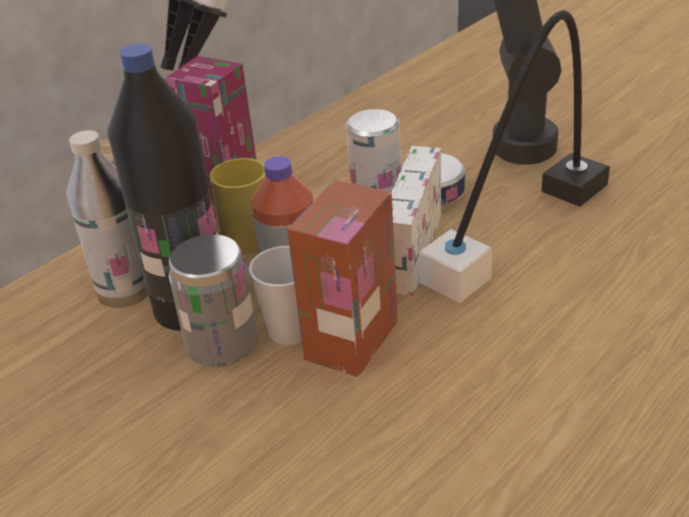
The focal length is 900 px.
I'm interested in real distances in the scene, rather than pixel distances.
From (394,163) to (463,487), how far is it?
450mm

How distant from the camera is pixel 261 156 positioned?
1.29 m

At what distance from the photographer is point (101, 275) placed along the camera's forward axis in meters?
1.01

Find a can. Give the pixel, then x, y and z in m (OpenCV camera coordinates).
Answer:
(374, 149), at (0.036, -0.132, 1.085)

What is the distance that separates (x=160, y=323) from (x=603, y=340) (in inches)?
18.86

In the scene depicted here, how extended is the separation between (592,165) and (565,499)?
0.51 metres

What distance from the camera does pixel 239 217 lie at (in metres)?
1.07

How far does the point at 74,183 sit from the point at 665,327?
641 mm

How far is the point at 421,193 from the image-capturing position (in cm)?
100.2

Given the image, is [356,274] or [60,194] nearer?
[356,274]

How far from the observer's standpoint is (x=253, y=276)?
918mm

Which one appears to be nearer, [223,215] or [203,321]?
[203,321]

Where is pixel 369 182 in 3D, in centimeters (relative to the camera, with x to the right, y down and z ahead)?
(3.0, -9.5, 111.4)

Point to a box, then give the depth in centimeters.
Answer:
(415,213), 97.2 centimeters

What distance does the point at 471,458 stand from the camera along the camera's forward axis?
2.691 feet

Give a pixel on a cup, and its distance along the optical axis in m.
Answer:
[276,295], 0.911 m

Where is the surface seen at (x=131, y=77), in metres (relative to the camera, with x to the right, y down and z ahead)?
(-0.200, -0.170, 0.844)

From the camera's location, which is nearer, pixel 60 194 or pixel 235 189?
pixel 235 189

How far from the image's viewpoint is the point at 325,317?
34.87 inches

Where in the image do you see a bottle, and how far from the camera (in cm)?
(158, 173), 87.3 cm

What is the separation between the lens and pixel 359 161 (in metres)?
1.10
